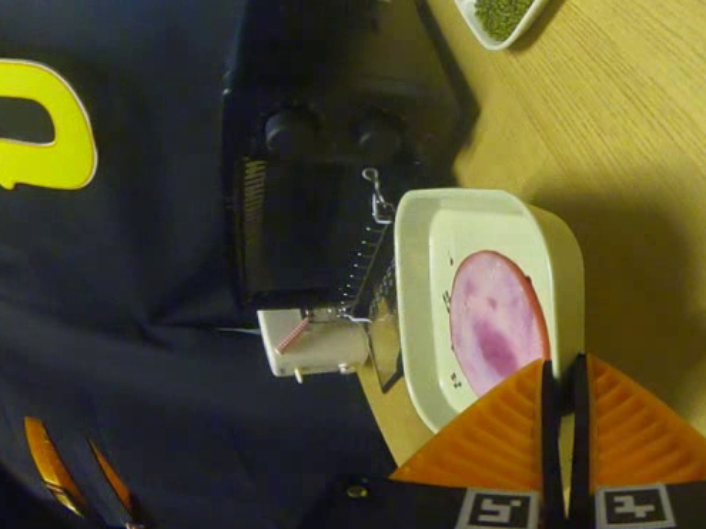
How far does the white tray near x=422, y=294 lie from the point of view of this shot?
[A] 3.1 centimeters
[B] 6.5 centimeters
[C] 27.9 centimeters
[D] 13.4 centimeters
[C] 27.9 centimeters
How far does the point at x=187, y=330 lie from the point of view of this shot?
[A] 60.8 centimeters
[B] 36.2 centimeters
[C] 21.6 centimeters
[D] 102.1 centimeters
[D] 102.1 centimeters
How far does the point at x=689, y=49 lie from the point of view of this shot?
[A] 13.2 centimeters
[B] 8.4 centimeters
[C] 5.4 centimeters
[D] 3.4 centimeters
[A] 13.2 centimeters
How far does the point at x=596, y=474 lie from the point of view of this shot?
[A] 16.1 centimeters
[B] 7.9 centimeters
[B] 7.9 centimeters
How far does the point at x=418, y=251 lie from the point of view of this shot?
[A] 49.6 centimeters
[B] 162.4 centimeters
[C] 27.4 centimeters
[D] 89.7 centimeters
[C] 27.4 centimeters
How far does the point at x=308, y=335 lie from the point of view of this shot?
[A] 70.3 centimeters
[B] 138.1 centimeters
[A] 70.3 centimeters
